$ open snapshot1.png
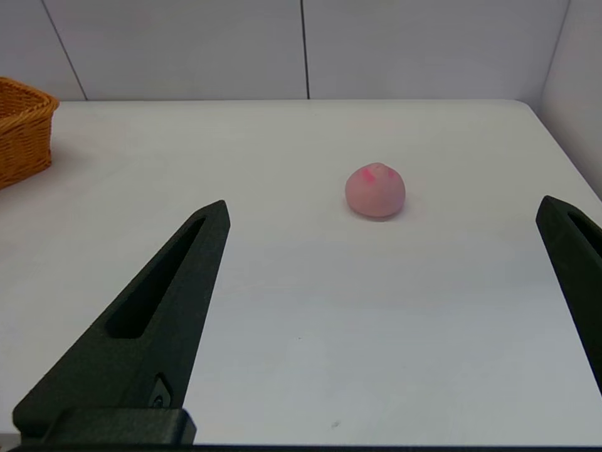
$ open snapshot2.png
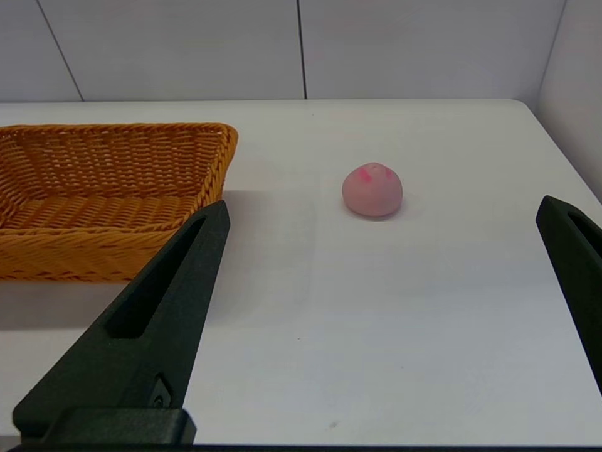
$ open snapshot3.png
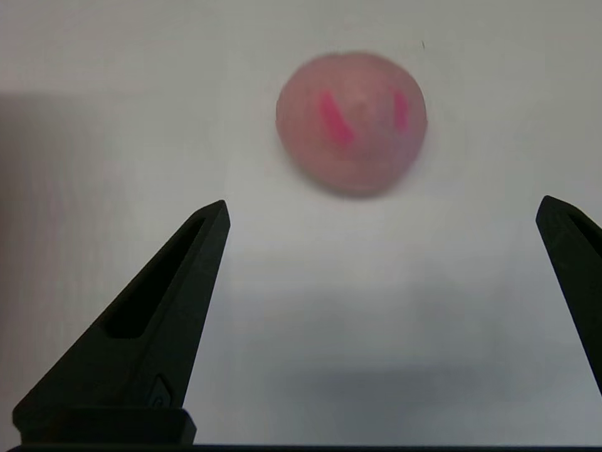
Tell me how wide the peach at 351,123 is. 6.7 centimetres, roughly.
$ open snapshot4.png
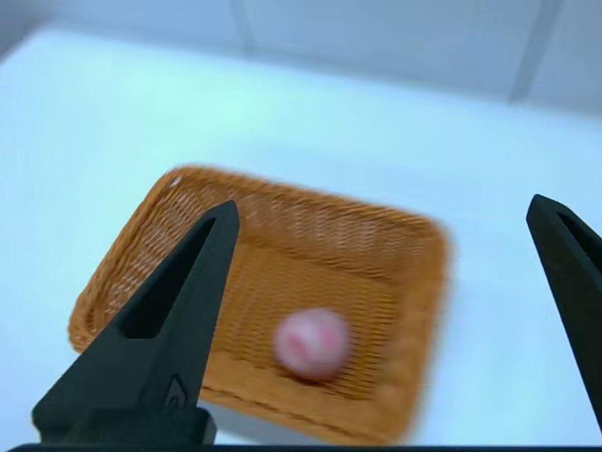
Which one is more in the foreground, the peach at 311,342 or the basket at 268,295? The peach sits closer.
